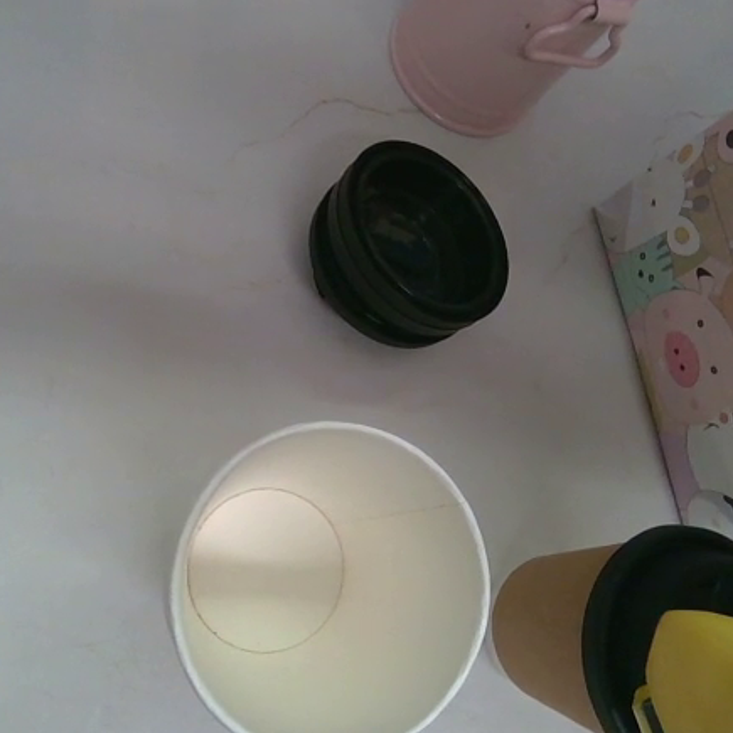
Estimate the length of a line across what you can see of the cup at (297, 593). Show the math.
Physical span ≈ 8.7 cm
Edge pixels: (171, 593), (487, 593)
Span in pixels = 487 - 171 = 316 px
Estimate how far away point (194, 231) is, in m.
0.307
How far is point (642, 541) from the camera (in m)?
0.236
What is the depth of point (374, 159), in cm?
28.8
